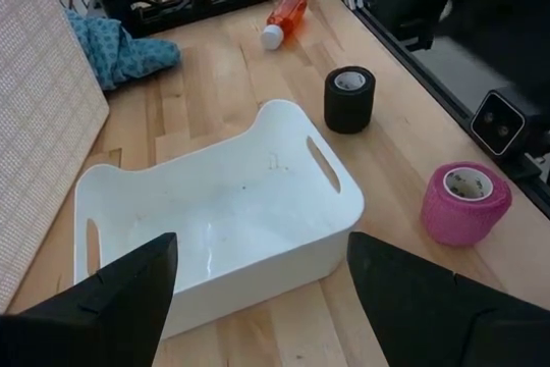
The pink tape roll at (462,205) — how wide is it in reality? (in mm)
I'd say 55 mm.
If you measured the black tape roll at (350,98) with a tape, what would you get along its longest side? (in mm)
It measures roughly 68 mm.
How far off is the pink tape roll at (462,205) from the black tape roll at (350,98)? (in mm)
Roughly 144 mm in a straight line.
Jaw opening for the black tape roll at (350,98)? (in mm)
I'd put it at 47 mm.
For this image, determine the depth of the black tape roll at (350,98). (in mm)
Close to 319 mm.
